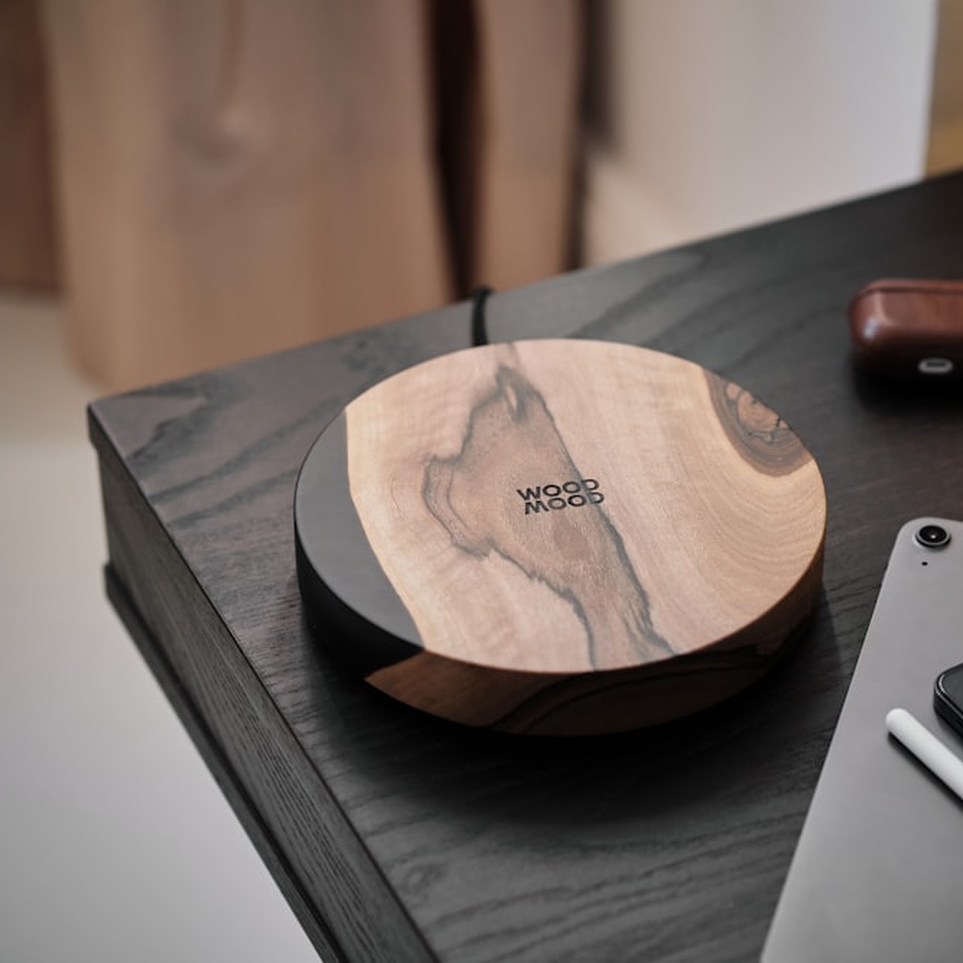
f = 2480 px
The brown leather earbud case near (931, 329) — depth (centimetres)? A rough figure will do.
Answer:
96 cm
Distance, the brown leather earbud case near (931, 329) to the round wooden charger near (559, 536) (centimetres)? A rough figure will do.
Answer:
20 cm
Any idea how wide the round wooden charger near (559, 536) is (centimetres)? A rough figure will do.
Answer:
18 cm
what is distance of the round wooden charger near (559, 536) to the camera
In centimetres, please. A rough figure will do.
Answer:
85 cm
